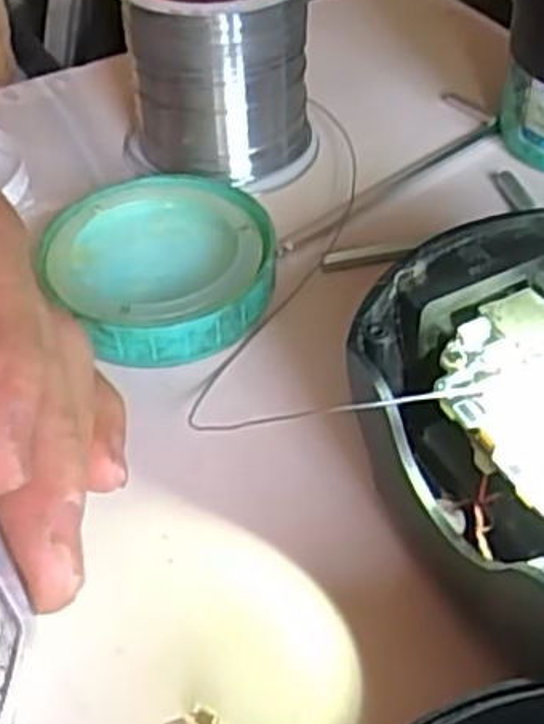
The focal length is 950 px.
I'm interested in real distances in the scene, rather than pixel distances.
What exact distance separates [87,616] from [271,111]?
0.524 feet

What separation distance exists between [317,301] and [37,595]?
0.465ft

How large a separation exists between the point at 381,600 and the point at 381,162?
0.162 metres

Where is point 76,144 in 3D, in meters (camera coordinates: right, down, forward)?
(-0.068, -0.076, 0.327)

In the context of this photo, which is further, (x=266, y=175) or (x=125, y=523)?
(x=266, y=175)

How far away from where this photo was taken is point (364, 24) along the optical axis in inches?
15.18

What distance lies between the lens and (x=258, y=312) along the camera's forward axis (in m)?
0.256

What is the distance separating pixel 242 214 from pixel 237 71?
1.72 inches

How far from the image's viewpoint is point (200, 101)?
282mm

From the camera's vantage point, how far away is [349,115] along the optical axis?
334 mm

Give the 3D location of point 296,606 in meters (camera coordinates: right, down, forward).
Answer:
(0.005, 0.051, 0.206)

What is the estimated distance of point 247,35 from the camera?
0.881ft

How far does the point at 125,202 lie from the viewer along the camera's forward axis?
0.930 feet

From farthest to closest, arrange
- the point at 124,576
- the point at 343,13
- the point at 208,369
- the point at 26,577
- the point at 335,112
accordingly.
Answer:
the point at 343,13 → the point at 335,112 → the point at 208,369 → the point at 124,576 → the point at 26,577

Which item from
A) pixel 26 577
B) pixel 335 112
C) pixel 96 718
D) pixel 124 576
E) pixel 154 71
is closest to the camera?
pixel 26 577

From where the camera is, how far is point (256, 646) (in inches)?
7.89

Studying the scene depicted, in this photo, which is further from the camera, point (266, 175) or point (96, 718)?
point (266, 175)

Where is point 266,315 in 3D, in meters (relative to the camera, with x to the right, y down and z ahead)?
(-0.001, -0.013, 0.263)

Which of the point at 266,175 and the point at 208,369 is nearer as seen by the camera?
the point at 208,369

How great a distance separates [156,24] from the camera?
10.51 inches

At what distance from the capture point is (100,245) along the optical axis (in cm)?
28.2

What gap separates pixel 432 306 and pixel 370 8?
0.232 meters

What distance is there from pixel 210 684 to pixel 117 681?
1.9 centimetres
